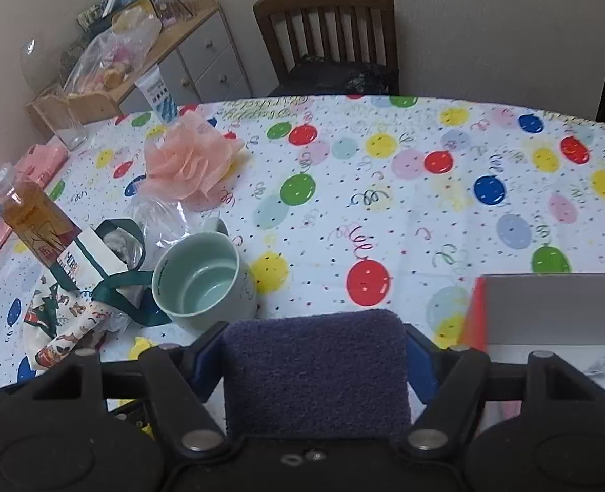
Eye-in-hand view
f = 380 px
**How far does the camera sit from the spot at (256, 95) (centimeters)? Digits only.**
135

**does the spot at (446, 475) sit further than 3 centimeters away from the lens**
Yep.

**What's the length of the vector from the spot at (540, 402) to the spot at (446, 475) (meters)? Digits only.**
0.03

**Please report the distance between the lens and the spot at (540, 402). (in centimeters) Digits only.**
6

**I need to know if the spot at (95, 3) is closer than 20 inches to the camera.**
Nope.

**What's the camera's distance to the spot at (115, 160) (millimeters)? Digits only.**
620

